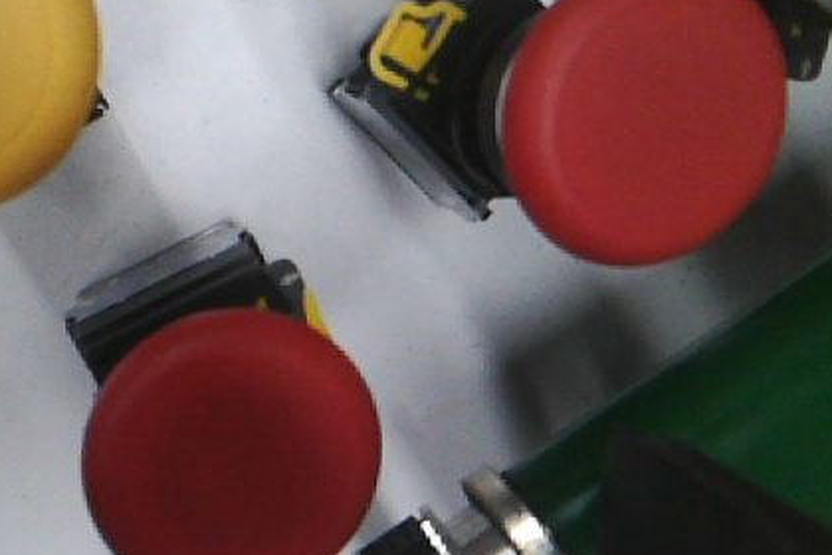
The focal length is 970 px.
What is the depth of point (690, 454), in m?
0.099
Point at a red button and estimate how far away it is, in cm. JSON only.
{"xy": [232, 435], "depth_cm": 12.1}
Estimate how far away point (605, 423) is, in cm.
14.8
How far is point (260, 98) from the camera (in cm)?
18.8
